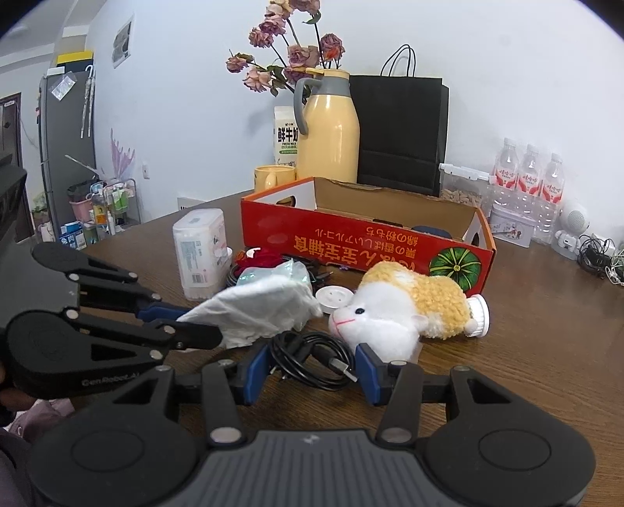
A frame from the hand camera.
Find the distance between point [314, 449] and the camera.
about 2.0 inches

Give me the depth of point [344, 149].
about 22.4 inches

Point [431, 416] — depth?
about 6.9 inches

